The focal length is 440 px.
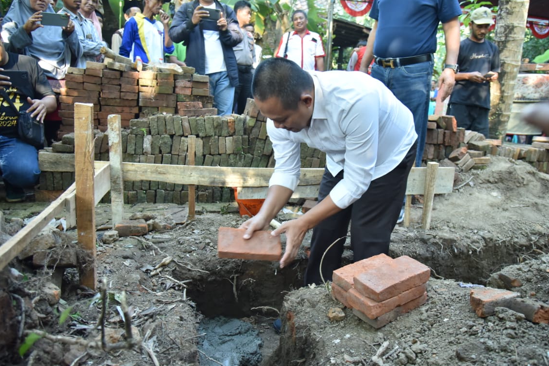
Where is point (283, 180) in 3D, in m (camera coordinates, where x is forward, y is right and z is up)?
(3.03, 0.06, 0.01)

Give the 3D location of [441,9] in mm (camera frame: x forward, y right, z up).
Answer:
(3957, 1521, 1577)

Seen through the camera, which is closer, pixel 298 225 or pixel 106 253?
pixel 298 225

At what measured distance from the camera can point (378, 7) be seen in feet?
14.1

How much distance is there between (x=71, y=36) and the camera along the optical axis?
17.4 ft

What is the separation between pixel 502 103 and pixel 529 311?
5.18m

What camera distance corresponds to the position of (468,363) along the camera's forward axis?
2.08 metres

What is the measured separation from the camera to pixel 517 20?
20.1ft

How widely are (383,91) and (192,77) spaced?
3031mm

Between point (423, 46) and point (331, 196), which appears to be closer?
point (331, 196)

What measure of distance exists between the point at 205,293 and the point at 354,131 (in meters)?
2.17

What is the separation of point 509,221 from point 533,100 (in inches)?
187

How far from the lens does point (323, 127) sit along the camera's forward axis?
2.69 metres

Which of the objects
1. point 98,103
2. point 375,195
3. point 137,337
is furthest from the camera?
point 98,103

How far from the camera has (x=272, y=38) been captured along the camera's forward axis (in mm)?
11045

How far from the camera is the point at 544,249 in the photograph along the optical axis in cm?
450

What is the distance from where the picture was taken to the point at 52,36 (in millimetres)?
5201

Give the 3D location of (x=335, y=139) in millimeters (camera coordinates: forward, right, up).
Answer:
(2724, 384, 274)

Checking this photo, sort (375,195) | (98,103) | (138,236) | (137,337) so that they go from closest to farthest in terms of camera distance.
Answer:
(137,337) < (375,195) < (138,236) < (98,103)

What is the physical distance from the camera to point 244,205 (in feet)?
15.1

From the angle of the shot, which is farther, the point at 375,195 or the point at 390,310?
the point at 375,195

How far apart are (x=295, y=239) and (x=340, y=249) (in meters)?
0.76

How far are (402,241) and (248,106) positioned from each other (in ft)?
7.46
